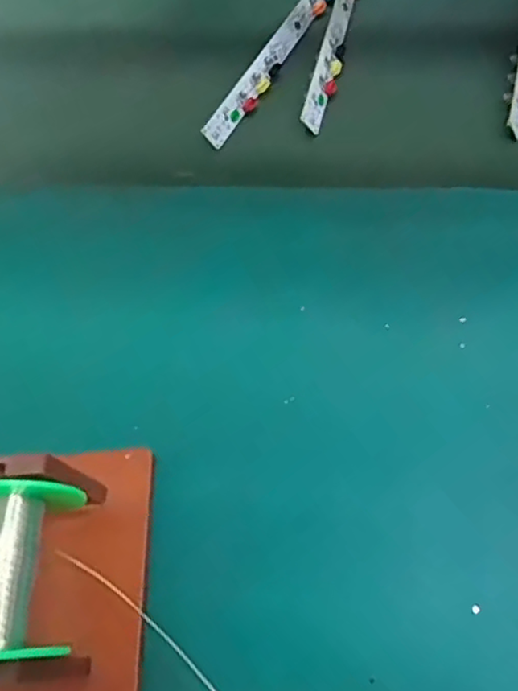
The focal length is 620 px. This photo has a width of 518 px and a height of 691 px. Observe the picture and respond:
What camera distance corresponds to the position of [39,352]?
523 millimetres

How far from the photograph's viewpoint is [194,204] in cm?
51.3

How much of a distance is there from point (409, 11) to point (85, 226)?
1.376 ft

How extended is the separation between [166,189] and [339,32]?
0.219 m

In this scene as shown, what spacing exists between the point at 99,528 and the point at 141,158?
0.978ft

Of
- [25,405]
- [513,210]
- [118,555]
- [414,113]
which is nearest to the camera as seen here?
[118,555]

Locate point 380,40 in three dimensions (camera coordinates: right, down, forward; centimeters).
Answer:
(13.3, -33.4, 64.0)

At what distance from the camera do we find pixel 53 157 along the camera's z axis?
21.06 inches

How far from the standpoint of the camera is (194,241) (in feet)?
1.691

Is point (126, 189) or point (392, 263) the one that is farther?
point (126, 189)

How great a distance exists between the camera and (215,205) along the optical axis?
507 millimetres

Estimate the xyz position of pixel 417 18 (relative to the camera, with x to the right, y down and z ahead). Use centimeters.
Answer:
(17.0, -35.2, 62.4)

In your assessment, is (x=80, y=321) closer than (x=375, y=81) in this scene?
Yes

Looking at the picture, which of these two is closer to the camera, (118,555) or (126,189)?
(118,555)

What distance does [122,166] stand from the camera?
52.9cm

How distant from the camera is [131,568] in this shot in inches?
15.07

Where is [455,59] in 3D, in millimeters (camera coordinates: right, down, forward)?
(196, -286, 579)

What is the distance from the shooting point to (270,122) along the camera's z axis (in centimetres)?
51.1

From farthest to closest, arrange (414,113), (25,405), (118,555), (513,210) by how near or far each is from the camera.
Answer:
(414,113) > (25,405) > (513,210) > (118,555)

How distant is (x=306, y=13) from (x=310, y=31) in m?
0.028

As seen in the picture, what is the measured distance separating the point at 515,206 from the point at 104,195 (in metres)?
0.335

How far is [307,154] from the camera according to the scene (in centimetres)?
49.5

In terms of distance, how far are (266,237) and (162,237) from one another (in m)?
0.092
